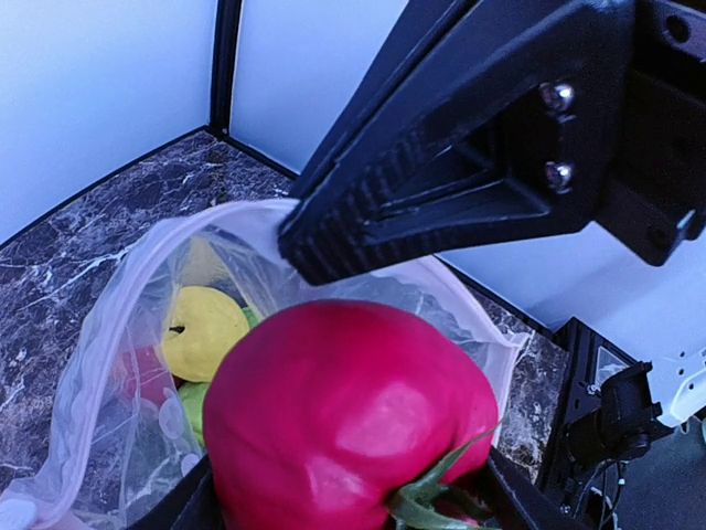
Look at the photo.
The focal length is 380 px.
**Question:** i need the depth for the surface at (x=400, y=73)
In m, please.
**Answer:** Its depth is about 0.068 m.

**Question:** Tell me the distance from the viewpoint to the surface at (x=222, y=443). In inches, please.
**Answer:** Looks like 2.7 in.

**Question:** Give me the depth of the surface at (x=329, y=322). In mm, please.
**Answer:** It's about 77 mm away.

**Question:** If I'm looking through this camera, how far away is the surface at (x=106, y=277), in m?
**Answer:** 0.389 m.

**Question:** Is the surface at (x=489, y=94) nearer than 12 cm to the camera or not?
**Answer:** yes

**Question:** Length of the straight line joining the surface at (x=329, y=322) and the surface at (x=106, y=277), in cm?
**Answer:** 41.9 cm or so.

